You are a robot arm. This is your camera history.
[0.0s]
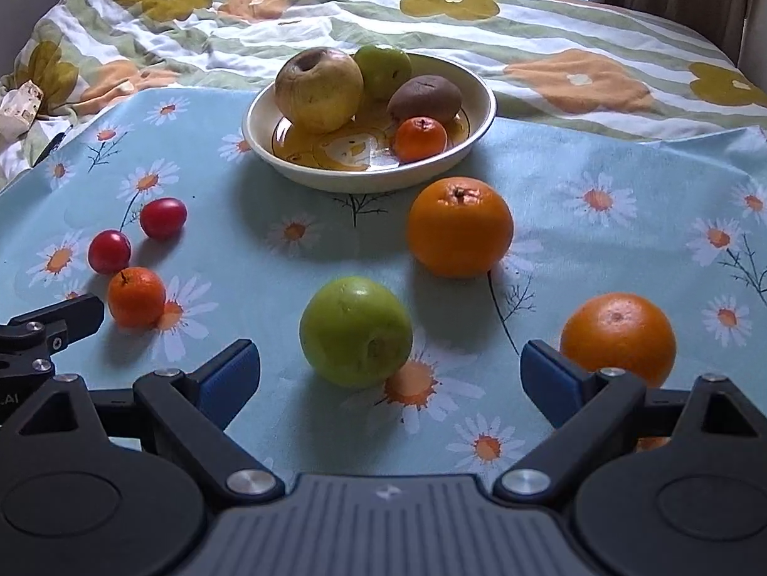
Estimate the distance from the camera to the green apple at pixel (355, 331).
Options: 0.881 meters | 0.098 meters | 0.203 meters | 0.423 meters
0.203 meters
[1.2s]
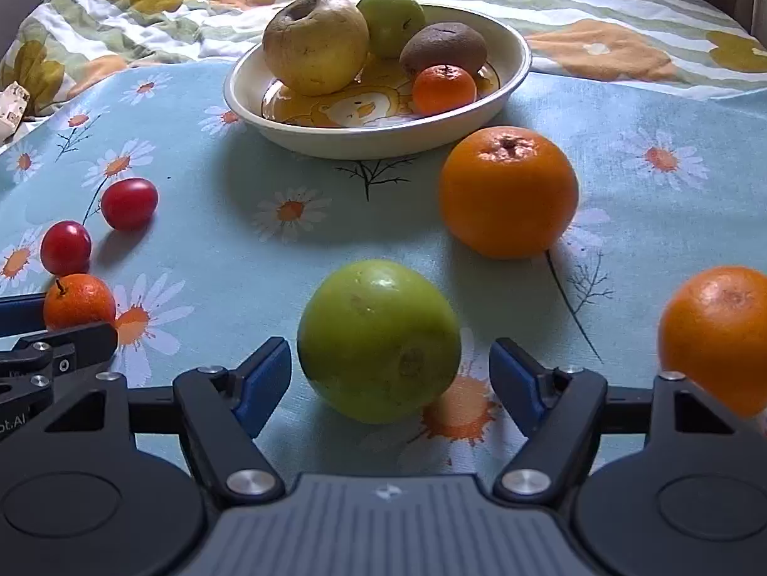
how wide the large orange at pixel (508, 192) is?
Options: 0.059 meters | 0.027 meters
0.059 meters
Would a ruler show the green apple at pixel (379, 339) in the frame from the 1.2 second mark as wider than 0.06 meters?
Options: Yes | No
No
